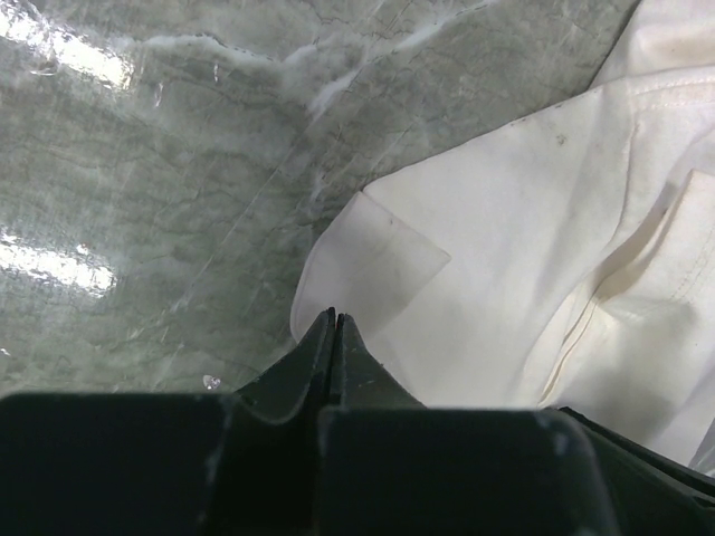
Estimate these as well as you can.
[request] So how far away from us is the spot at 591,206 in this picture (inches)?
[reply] Roughly 6.8 inches.
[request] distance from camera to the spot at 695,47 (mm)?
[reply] 168 millimetres.
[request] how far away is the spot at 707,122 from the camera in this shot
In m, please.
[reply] I'd estimate 0.157 metres.
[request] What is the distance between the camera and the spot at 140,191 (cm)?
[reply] Estimated at 14.3 centimetres.
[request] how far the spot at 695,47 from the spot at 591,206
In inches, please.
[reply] approx 2.8 inches
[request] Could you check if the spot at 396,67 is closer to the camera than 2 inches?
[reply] no
